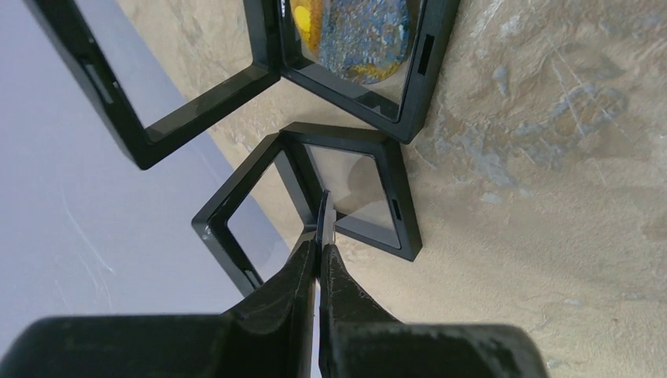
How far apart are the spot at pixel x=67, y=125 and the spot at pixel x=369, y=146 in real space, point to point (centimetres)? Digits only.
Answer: 23.9
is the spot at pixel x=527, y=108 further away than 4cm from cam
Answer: yes
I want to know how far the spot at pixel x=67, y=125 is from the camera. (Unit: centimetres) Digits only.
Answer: 24.8
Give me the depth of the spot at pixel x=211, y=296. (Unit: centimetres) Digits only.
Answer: 30.6
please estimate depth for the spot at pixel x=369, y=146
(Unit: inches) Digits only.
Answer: 5.6
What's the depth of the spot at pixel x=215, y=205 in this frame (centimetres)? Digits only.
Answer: 13.6
